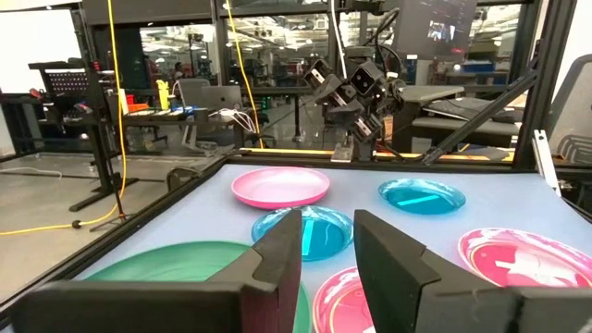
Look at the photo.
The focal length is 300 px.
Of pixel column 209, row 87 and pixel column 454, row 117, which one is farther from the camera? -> Pixel column 209, row 87.
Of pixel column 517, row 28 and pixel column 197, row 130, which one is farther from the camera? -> Pixel column 517, row 28.
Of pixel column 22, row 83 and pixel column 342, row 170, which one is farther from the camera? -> Pixel column 22, row 83.
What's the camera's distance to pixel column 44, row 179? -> Roughly 2.9 m.
